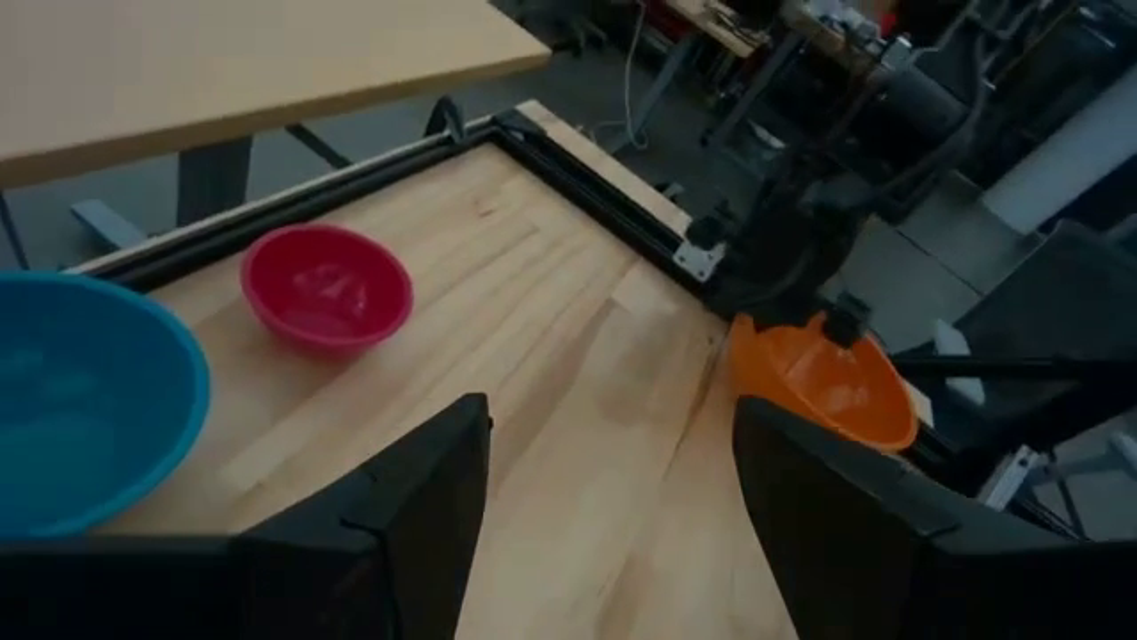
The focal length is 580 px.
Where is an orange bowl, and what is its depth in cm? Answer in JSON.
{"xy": [826, 381], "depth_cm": 63.3}
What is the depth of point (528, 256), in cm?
63.0
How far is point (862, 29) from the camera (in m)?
2.268
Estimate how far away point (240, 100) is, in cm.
51.7
